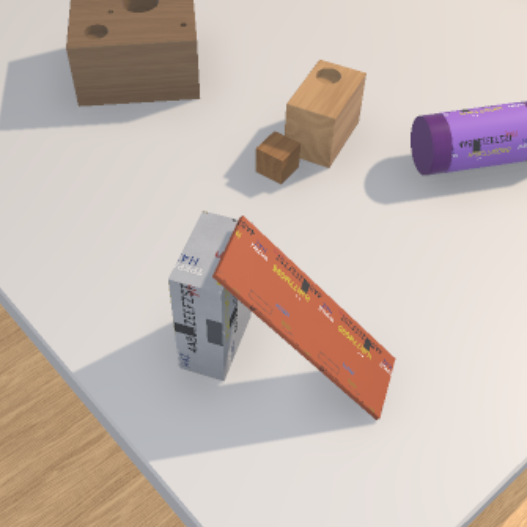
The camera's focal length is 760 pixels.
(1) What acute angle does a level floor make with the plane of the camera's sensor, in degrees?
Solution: 40
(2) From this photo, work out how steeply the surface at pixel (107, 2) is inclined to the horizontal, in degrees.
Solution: 0
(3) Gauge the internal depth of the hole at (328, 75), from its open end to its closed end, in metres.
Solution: 0.007
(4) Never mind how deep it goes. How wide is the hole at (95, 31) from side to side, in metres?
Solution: 0.020
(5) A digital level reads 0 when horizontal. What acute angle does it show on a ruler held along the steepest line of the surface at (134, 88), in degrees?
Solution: 90
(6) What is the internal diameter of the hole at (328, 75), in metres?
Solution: 0.020
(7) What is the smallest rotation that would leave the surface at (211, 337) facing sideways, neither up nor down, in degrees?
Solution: 0
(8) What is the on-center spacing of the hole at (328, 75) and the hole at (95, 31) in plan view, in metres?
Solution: 0.195
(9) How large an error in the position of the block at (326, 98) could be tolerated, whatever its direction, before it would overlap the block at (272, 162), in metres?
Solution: 0.006
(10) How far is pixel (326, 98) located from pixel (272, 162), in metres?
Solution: 0.064
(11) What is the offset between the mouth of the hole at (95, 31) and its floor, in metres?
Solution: 0.007
